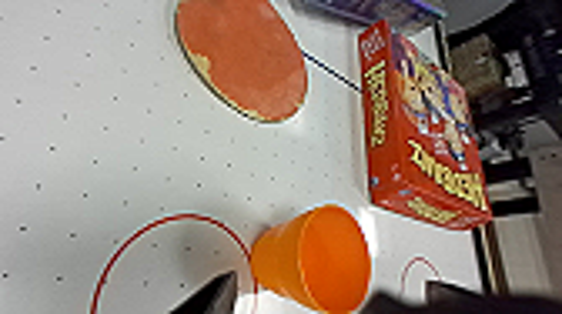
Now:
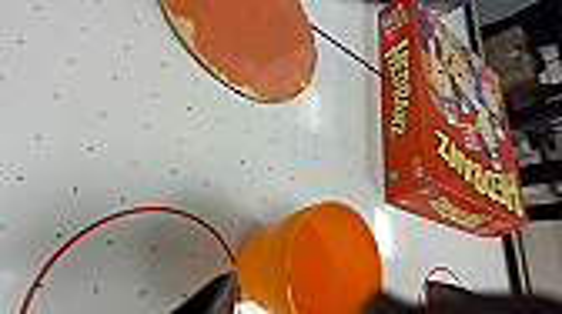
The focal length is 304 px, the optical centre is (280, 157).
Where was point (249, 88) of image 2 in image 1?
[254, 111]
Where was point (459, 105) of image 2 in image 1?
[430, 116]
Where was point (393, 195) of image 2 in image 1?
[376, 197]
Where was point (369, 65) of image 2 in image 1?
[352, 83]
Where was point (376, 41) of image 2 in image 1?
[357, 62]
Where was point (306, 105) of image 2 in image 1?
[300, 122]
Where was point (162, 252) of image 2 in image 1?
[194, 251]
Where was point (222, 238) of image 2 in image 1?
[239, 239]
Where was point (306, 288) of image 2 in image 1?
[309, 277]
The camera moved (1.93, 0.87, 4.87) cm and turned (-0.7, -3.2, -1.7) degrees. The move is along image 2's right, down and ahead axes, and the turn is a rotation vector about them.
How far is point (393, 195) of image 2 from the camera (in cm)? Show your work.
Match in image 1: (376, 197)
Lens distortion: small
Without the rotation = (376, 197) rotated by (0.7, 3.2, 1.7) degrees = (394, 197)
Shift in y = 197 - 195 = 2 px, too small to triangulate
Depth by eye ≈ 33.9 cm
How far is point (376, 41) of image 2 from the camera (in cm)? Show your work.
Match in image 1: (357, 62)
Lens distortion: small
Without the rotation = (357, 62) rotated by (0.7, 3.2, 1.7) degrees = (379, 59)
Shift in y = 59 - 41 = 18 px
Pixels from centre = 59 - 157 = -98 px
Depth = (focal length × move down - pixels from centre × move ahead) / shift = (304 × 0.87 - (-98) × 4.87) / 18 = (264.48 - (-477.26)) / 18 = 741.74 / 18 = 41.2 cm
